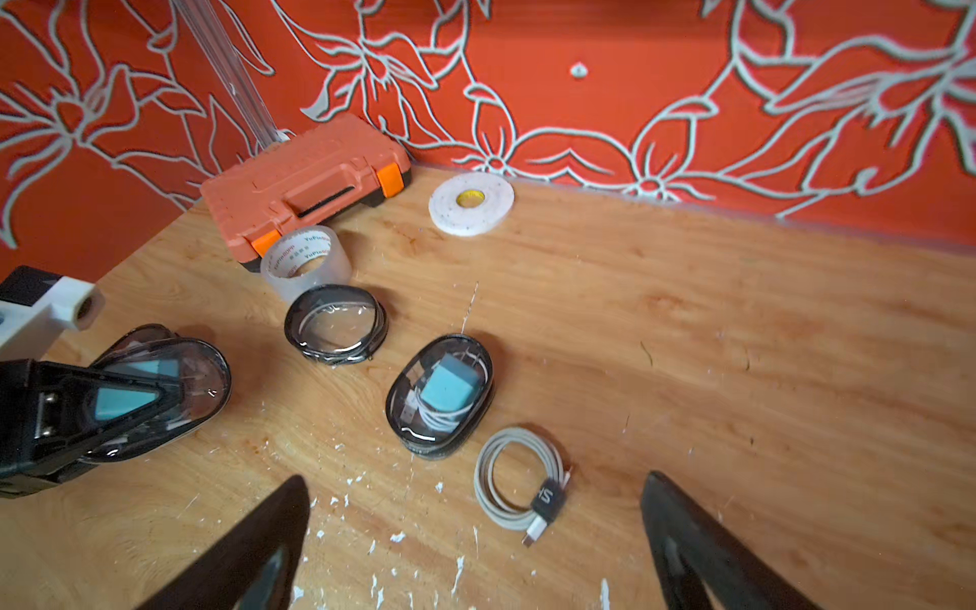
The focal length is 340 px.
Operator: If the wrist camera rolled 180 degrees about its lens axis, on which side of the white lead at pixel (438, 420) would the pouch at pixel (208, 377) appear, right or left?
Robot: right
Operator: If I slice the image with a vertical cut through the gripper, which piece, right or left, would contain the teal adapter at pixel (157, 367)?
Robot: left
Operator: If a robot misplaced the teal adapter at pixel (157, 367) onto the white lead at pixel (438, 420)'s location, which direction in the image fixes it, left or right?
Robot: left
